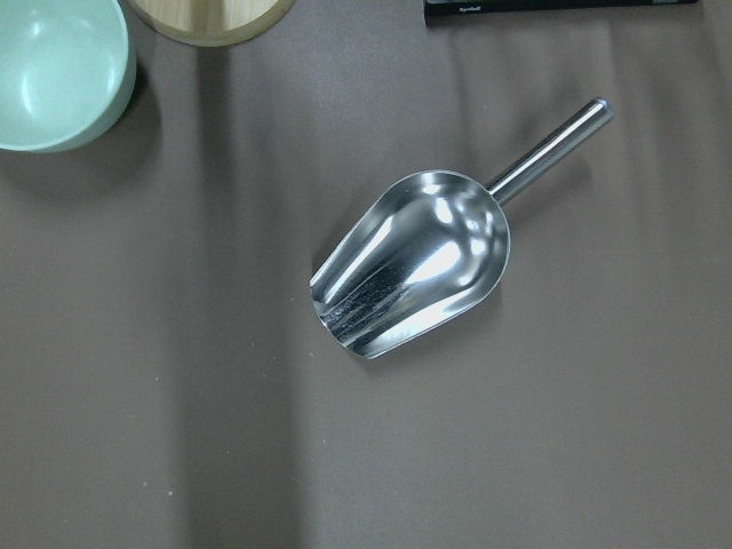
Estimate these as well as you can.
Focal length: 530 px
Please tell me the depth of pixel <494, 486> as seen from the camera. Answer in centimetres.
In camera coordinates, pixel <494, 486> has a depth of 38.2 cm.
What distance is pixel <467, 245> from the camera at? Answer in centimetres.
Measured from the camera, pixel <467, 245> is 36.7 cm away.
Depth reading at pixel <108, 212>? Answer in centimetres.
The range from the camera to pixel <108, 212> is 39.6 cm.
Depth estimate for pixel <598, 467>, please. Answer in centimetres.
The camera sees pixel <598, 467> at a depth of 38.2 cm.
